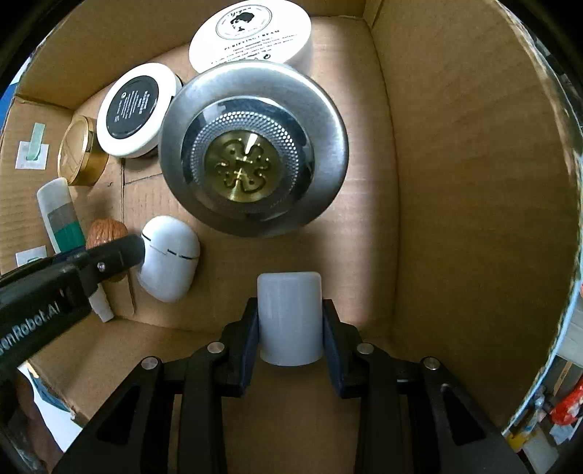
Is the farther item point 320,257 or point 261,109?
point 320,257

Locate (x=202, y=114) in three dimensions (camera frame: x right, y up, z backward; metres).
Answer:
(-0.034, 0.049, -0.073)

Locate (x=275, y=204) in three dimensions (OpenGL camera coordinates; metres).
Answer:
(-0.006, 0.015, -0.090)

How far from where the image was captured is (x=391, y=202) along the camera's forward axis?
0.465 feet

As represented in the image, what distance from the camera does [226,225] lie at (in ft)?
0.318

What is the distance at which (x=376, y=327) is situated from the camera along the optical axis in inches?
6.18

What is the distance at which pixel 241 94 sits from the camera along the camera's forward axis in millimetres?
69

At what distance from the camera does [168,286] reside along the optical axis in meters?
0.139

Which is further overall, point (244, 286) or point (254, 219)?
point (244, 286)

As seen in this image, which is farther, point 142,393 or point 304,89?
point 304,89

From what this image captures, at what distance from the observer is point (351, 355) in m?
0.072

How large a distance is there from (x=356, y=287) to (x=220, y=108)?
0.136m

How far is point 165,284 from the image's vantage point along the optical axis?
0.137m

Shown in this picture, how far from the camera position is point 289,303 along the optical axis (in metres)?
0.094

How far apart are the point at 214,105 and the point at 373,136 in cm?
10.8

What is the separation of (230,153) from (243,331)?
0.069 m

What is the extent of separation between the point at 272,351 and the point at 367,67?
194mm
